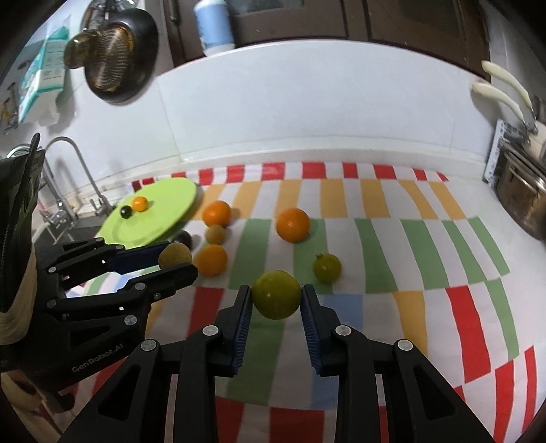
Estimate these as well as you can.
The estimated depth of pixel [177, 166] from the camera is 40 centimeters.
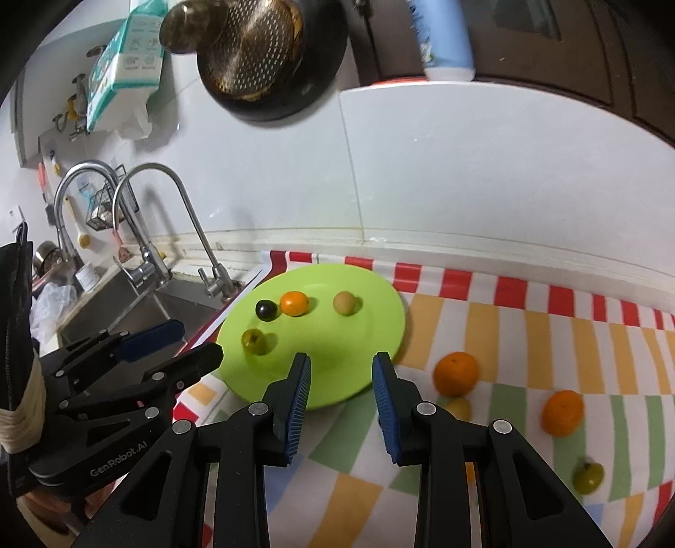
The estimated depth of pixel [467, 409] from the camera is 17 centimeters.
